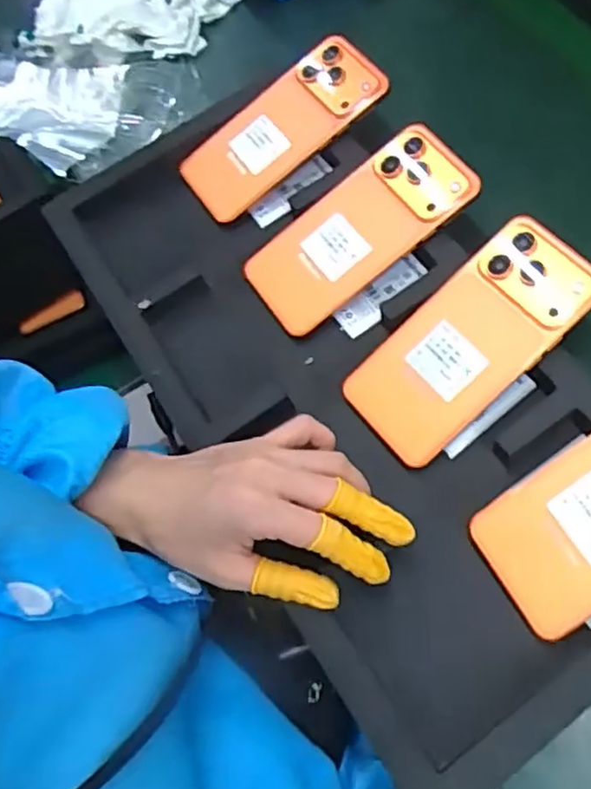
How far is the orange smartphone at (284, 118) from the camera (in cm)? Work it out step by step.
Edges: (197, 198), (366, 56)
True span parallel to the image plane ~ 16.9 cm
Span in pixels = sqrt((366 - 197)**2 + (198 - 56)**2) = 221 px
Focal length ~ 660 px
Depth = focal length * true span / span in pixels = 660 * 16.9 / 221 = 50.5 cm
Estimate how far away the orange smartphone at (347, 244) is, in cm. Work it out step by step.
Edges: (269, 310), (455, 154)
True span parallel to the image plane ~ 17.0 cm
Span in pixels = sqrt((455 - 269)**2 + (310 - 154)**2) = 243 px
Depth = focal length * true span / span in pixels = 660 * 17.0 / 243 = 46.2 cm
